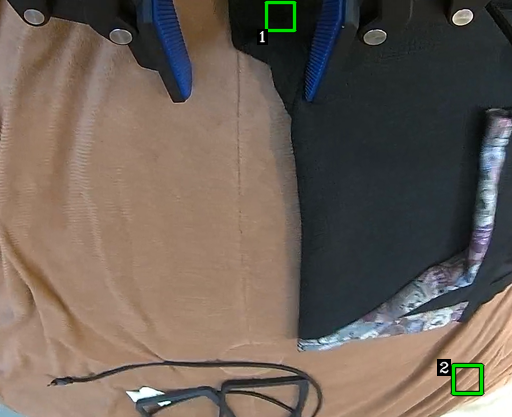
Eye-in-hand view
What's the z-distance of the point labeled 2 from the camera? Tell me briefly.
Maybe 316mm.
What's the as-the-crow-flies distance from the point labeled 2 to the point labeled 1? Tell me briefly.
Roughly 483mm in a straight line.
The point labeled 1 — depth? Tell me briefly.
Close to 104mm.
